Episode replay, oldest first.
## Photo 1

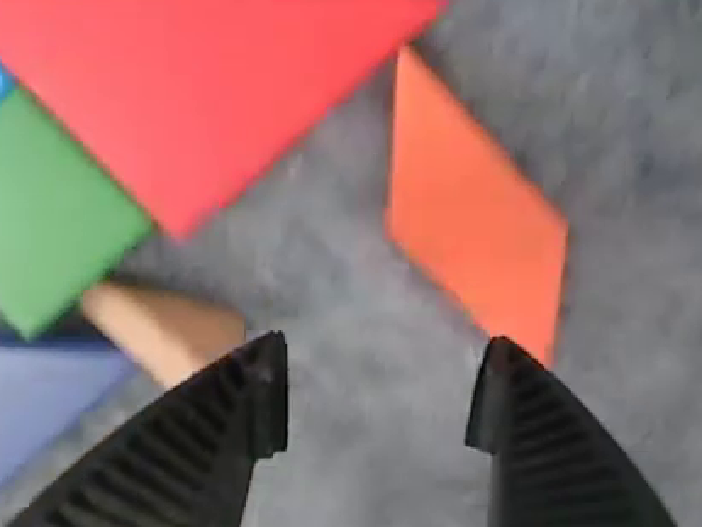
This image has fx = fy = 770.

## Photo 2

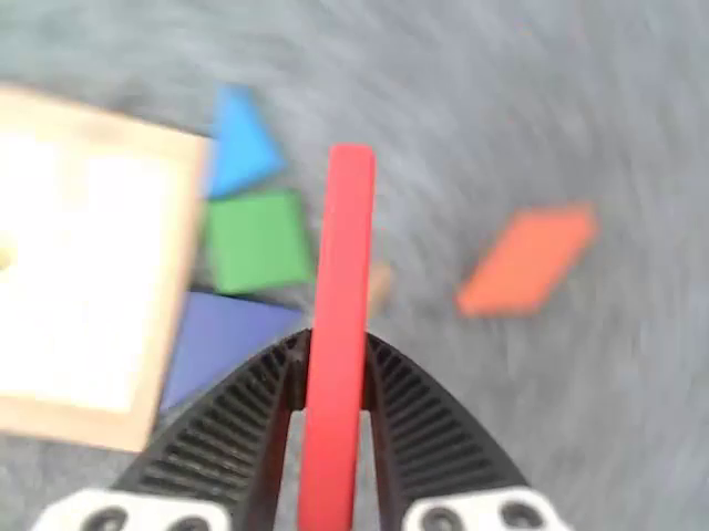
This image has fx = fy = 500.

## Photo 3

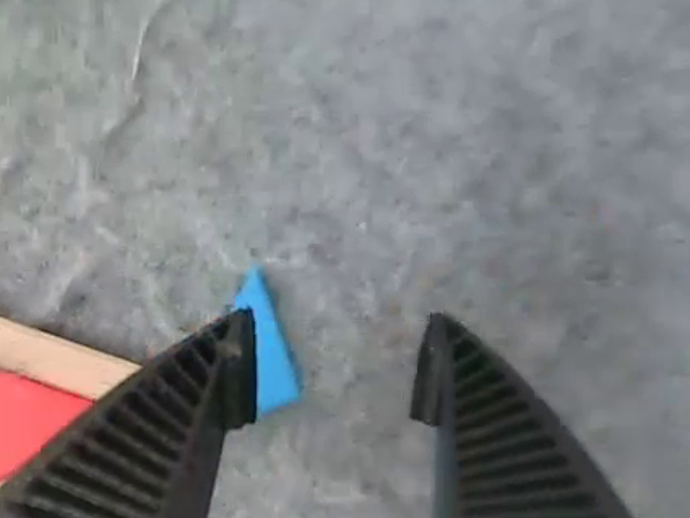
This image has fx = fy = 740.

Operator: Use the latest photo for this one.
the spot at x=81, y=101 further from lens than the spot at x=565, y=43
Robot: nope
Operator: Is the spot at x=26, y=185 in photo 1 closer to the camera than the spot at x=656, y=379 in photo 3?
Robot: yep
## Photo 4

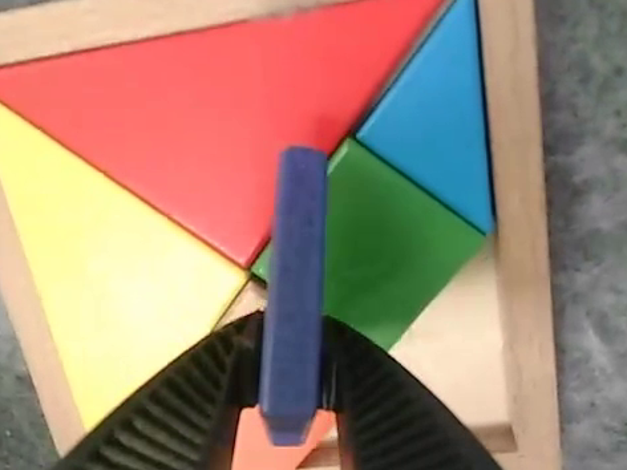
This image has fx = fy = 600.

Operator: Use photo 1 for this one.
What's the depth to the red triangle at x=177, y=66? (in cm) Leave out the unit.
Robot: 14.5
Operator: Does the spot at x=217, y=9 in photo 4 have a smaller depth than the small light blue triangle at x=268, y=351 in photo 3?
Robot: yep
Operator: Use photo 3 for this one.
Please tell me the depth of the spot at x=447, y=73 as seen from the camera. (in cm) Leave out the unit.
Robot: 22.2
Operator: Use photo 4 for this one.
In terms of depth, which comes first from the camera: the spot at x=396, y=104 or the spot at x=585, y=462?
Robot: spot at x=396, y=104
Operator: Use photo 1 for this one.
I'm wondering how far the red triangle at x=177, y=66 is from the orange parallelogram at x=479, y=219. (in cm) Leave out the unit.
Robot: 6.8
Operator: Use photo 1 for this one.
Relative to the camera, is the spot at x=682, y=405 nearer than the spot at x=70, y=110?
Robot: nope
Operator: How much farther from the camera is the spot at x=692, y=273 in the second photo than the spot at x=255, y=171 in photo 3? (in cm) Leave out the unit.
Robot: 4.1
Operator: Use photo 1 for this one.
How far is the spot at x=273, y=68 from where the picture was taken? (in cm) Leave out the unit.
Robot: 14.7
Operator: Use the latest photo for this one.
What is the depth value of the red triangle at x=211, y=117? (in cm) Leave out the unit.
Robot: 12.3
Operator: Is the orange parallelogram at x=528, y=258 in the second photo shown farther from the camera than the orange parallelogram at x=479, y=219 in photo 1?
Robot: yep
